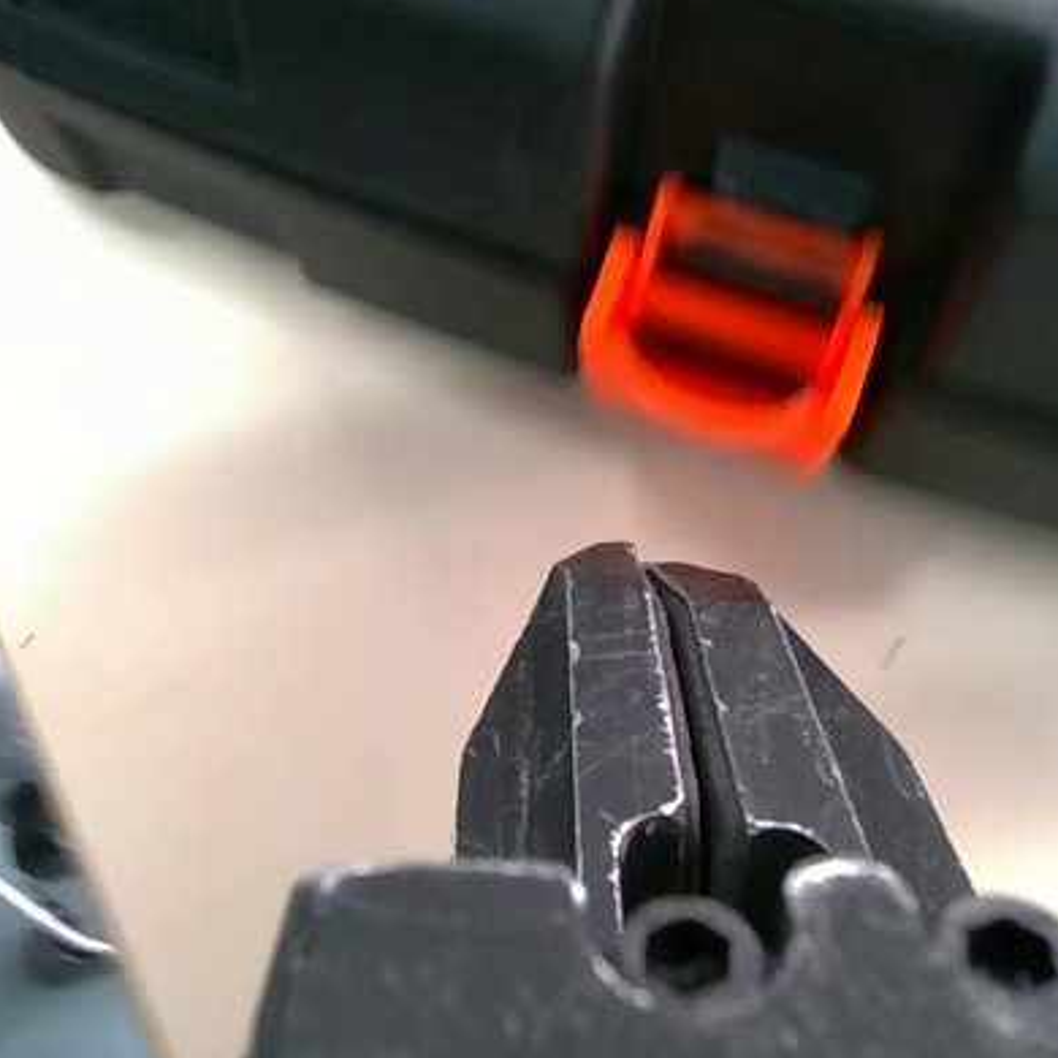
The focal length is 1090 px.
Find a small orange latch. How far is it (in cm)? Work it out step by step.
Location: (731, 324)
Opposite edges: (598, 275), (872, 363)
Span in the image = √((872 − 598)² + (363 − 275)²) = 288 px
Actual span ≈ 2.9 cm
Distance from the camera = focal length × actual span / span in the image = 1090 × 2.9 / 288 = 11.0 cm
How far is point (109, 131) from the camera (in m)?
0.132
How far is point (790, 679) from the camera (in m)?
0.072
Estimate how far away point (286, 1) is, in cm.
10.5
